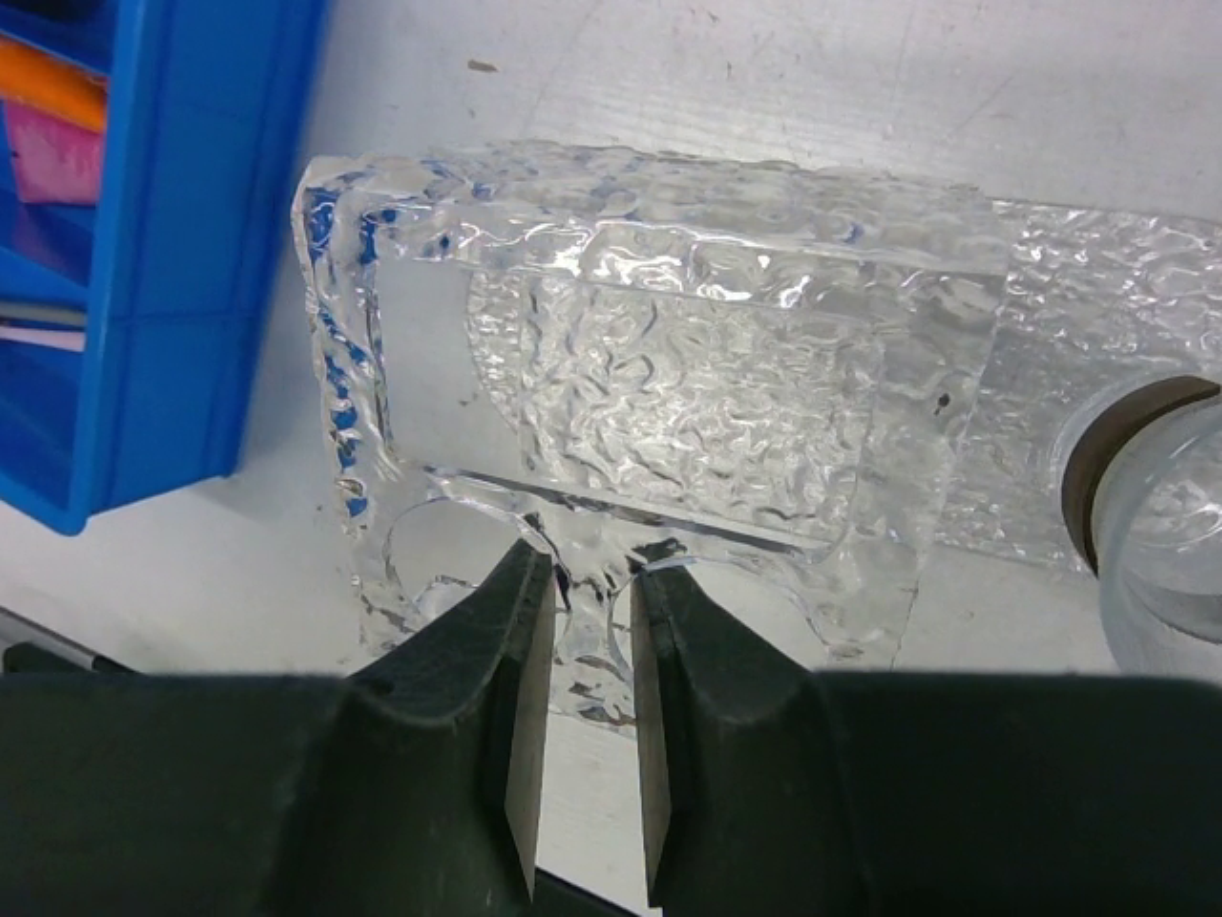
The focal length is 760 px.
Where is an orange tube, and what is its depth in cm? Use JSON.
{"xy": [35, 81], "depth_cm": 31.6}
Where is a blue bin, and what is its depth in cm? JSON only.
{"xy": [111, 425], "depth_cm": 28.7}
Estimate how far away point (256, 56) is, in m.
0.281
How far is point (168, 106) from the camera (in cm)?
25.5
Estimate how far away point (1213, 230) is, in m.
0.222
